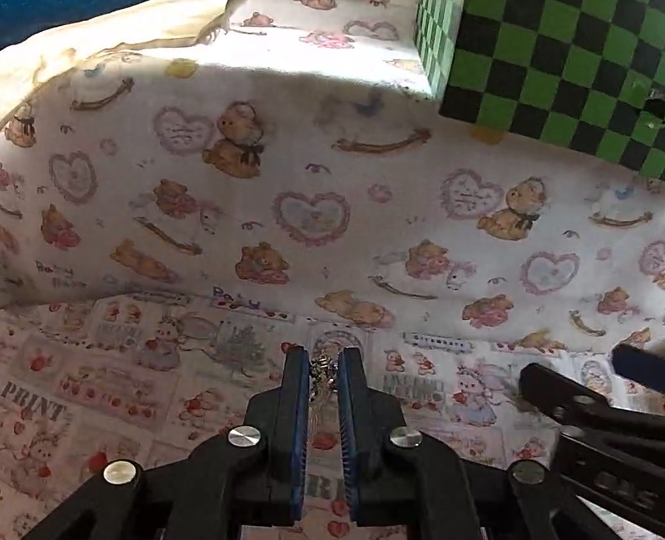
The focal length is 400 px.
Measure how far the printed cloth at (71,407) and the point at (170,452) are from each other.
6.6 cm
Is the point at (605,413) more remote from the camera than the point at (482,275)? (Y/N)
N
Please estimate how far the point at (81,244) lies from the point at (246,465).
20.5 cm
What distance is the point at (496,365) from the camera at?
22.4 cm
